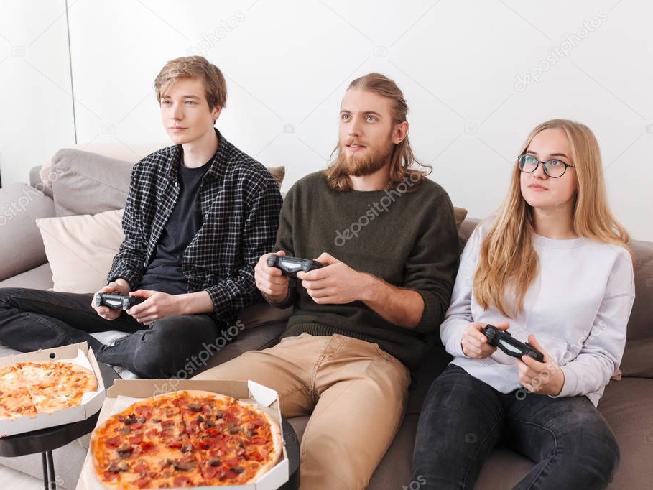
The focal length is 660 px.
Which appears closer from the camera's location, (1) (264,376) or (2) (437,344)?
(1) (264,376)

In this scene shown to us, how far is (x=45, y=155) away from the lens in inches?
142

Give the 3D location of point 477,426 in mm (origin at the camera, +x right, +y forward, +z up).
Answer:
(350, 1516, -421)

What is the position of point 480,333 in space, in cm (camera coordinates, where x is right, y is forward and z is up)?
(36, 155, -21)

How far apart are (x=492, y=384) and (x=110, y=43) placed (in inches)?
101

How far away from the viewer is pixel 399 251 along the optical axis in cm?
187

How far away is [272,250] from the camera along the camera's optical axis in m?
2.07

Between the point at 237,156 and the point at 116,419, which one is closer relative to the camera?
the point at 116,419

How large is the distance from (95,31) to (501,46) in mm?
2032

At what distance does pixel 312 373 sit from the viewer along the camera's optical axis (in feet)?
5.73

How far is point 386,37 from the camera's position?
102 inches

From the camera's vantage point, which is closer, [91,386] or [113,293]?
[91,386]

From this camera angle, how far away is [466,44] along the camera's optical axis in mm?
2461

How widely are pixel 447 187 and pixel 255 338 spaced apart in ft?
3.43

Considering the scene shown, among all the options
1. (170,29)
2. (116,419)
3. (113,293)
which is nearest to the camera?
(116,419)

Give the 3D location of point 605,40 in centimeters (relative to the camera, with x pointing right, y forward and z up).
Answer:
(97, 225, 71)

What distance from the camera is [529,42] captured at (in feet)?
7.71

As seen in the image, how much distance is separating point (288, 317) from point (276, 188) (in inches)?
17.0

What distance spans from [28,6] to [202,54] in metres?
1.13

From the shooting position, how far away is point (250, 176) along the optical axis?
83.4 inches

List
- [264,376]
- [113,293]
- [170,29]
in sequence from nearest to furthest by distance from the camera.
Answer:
[264,376] < [113,293] < [170,29]

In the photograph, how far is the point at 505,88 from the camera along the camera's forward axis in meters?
2.43

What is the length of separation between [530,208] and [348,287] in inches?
21.2
